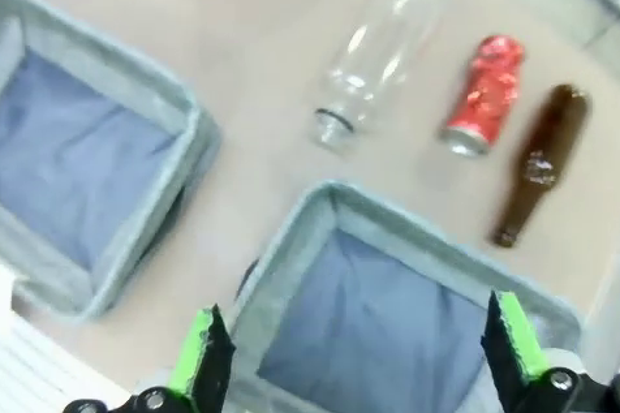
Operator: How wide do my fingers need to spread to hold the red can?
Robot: ~5.4 cm
